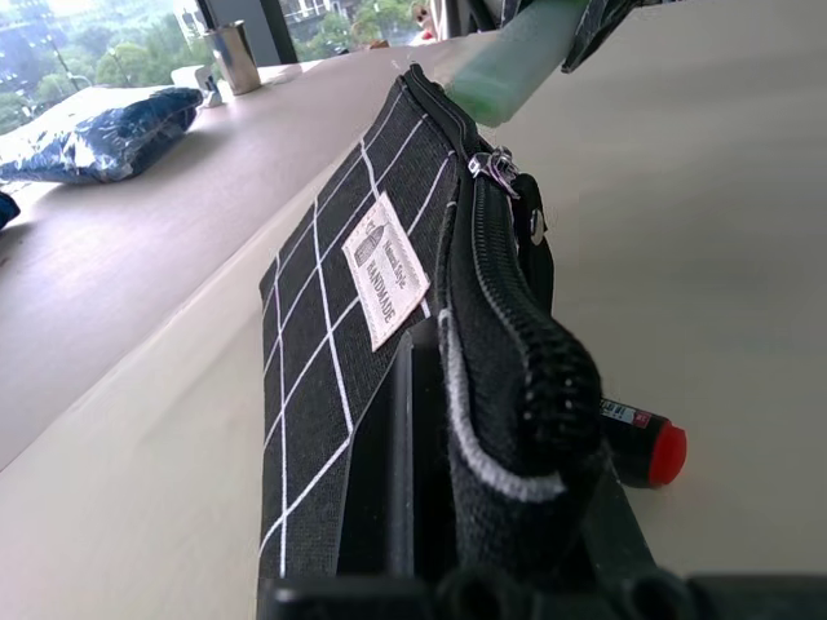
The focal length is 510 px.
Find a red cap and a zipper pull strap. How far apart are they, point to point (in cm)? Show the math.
Red cap: pixel (669, 444), depth ≈ 12.6 cm
Zipper pull strap: pixel (495, 164), depth ≈ 10.4 cm
Gap across the image ≈ 8.0 cm
Depth gap = 12.6 − 10.4 = 2.2 cm
Straight-line distance = √(gap across the image² + depth gap²) = √(8.0² + 2.2²) = 8.3 cm
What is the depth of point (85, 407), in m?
0.195
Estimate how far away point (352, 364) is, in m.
0.130
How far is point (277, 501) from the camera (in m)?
0.136
